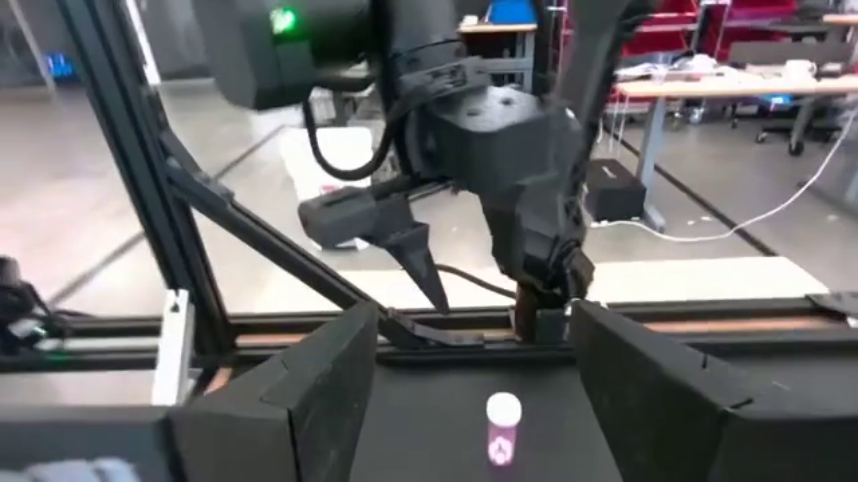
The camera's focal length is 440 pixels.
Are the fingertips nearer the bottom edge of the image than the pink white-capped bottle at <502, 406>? no
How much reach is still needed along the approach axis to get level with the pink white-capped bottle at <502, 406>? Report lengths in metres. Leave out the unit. 0.180
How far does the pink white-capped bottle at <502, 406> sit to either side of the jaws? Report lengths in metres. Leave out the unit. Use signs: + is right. 0.045
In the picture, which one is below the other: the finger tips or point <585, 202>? the finger tips
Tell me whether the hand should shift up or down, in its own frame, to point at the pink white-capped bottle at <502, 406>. down
